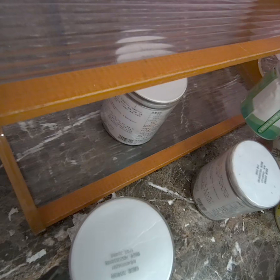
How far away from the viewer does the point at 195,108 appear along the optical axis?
1.295 feet

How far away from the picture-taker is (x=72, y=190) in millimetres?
272

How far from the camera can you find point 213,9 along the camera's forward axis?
25.0cm

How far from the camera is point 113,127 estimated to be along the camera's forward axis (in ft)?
0.947

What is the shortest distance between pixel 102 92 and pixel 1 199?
182 mm

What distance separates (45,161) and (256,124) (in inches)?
11.51

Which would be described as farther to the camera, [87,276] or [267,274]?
[267,274]

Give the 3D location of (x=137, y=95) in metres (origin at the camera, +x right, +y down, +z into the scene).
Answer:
(-0.001, -0.041, 0.222)

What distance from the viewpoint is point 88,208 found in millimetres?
270

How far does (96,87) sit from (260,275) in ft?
1.134

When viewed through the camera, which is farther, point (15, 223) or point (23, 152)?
point (23, 152)

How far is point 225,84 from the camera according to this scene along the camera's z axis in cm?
45.2

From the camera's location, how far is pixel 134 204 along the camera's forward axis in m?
0.189

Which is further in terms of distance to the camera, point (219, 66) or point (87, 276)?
point (219, 66)

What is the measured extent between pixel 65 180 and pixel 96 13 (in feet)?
0.584

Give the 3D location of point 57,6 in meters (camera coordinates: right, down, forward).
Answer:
(-0.059, -0.091, 0.175)

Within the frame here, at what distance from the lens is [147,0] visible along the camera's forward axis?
215 mm
